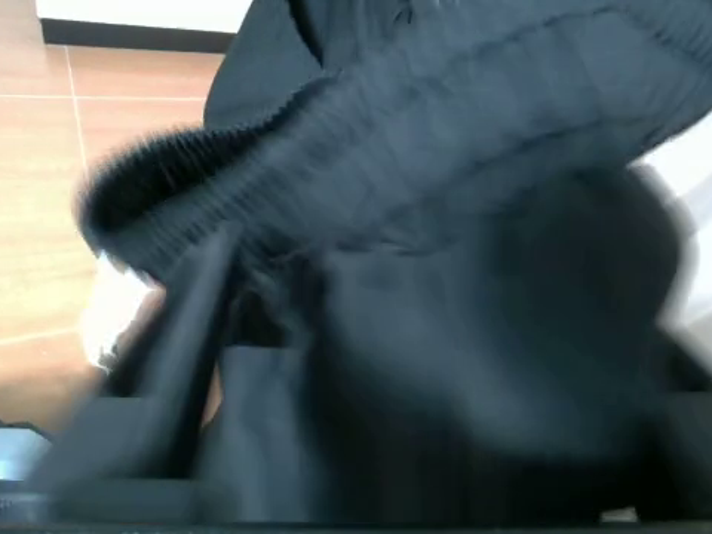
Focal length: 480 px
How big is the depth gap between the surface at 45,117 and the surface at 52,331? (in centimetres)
27.2cm
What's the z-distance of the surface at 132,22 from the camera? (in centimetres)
154.7cm
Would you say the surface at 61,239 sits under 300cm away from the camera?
Yes
